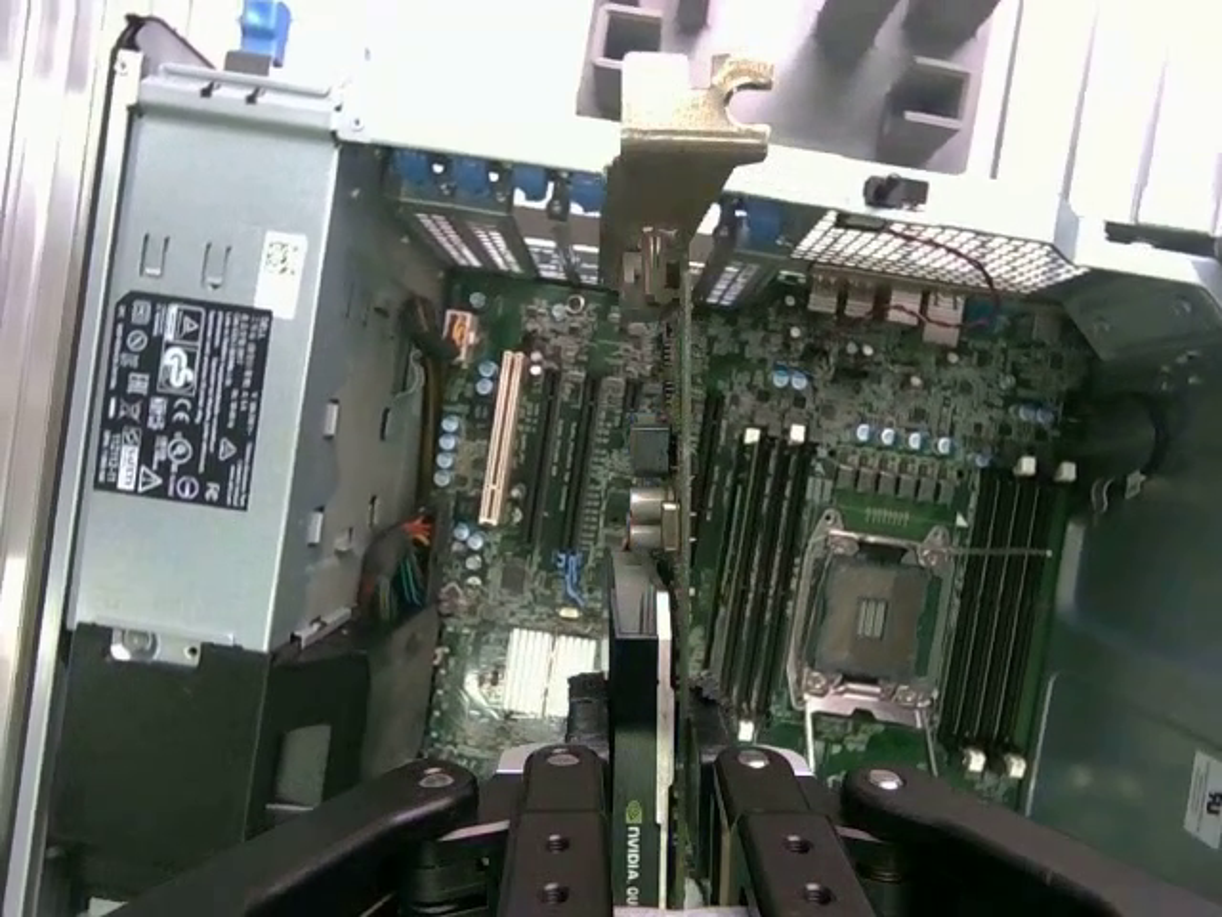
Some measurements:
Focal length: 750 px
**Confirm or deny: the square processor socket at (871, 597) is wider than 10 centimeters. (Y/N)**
N

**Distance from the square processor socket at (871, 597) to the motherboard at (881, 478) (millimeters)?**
60 millimeters

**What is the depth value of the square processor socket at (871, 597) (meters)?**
0.380 meters

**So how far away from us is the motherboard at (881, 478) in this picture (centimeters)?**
37.7 centimeters

